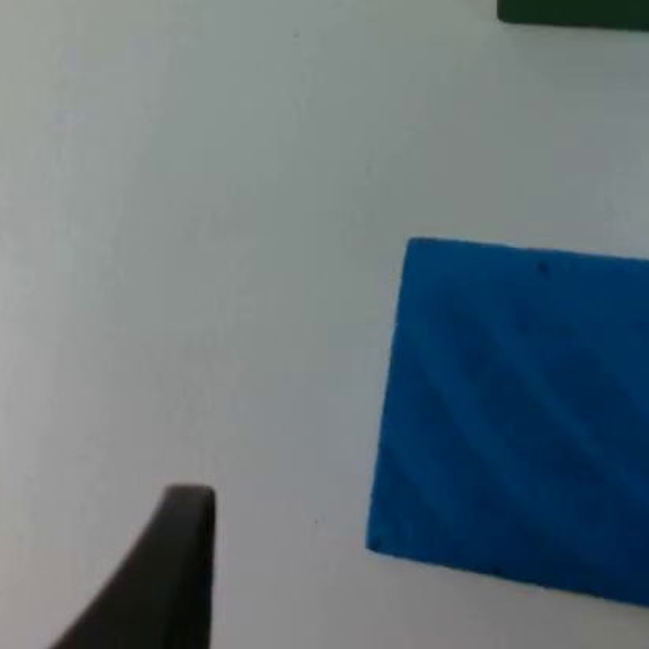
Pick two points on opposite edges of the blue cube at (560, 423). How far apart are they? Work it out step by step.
Real size ≈ 5.0 cm
Edges: (540, 586), (581, 254)
Size in the image = sqrt((581 - 540)^2 + (586 - 254)^2) = 335 px
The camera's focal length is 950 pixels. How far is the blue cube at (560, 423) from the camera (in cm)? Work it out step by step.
Depth = focal length * real size / size in the image = 950 * 5.0 / 335 = 14.2 cm
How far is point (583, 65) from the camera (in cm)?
21.1
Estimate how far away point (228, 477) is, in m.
0.21
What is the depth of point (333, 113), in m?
0.22
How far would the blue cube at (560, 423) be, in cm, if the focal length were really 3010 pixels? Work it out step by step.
Depth = focal length * real size / size in the image = 3010 * 5.0 / 335 = 44.9 cm
